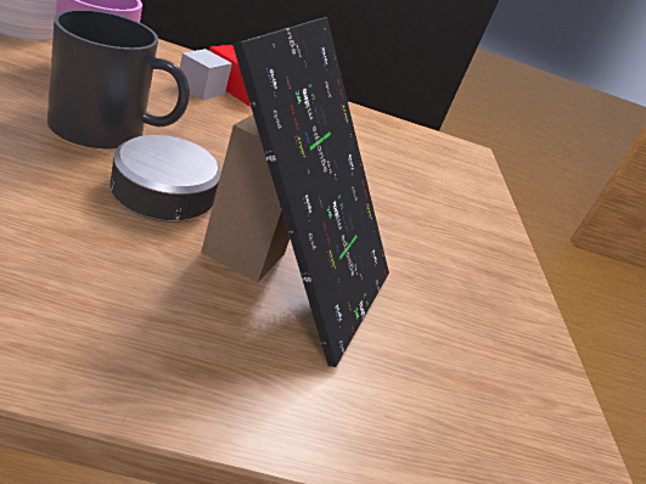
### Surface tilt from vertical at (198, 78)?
0 deg

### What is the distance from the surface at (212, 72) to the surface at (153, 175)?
24.0 centimeters

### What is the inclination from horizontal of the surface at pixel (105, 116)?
90 deg

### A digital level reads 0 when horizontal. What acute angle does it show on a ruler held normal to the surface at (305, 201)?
34 deg

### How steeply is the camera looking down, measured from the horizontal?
34 deg

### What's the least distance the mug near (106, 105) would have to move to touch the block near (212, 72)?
10.2 centimeters

